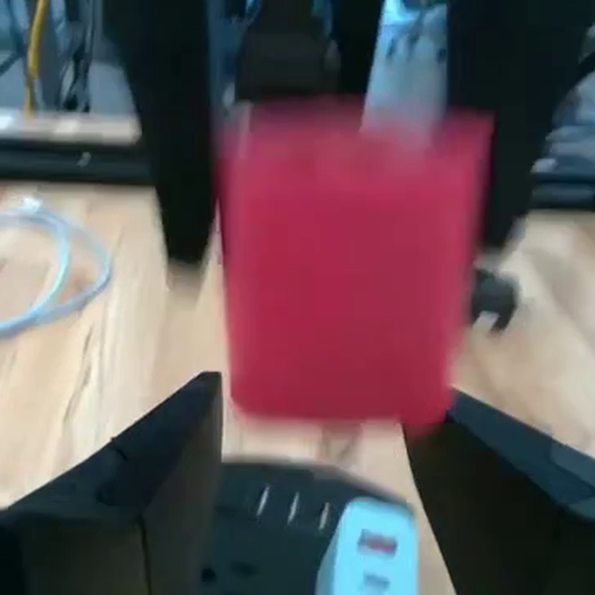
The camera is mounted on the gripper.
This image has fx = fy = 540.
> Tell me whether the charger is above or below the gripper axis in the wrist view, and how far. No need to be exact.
Down by 9 cm
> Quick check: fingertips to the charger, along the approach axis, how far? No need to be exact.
5 cm
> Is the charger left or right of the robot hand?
Right
